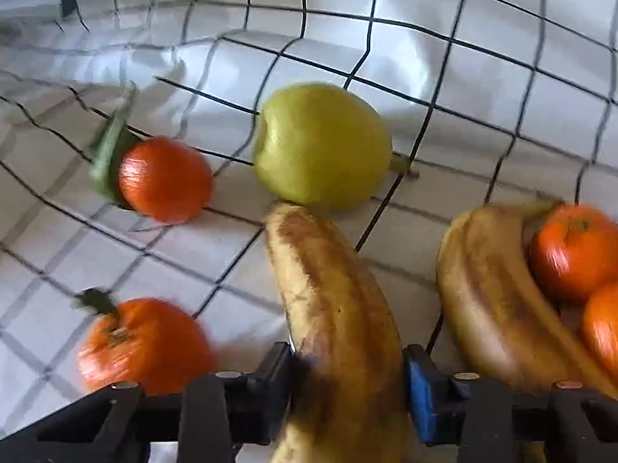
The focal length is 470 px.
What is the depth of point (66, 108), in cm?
27.0
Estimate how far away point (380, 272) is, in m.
0.21
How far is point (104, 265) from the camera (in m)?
0.21
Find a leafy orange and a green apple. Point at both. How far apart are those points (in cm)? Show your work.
Leafy orange: pixel (163, 178), depth: about 20.4 cm
Green apple: pixel (317, 143), depth: about 19.7 cm
Gap across the image: about 7.3 cm
Depth gap = 20.4 - 19.7 = 0.7 cm
Total distance = sqrt(gap across the image^2 + depth gap^2) = sqrt(7.3^2 + 0.7^2) = 7.3 cm
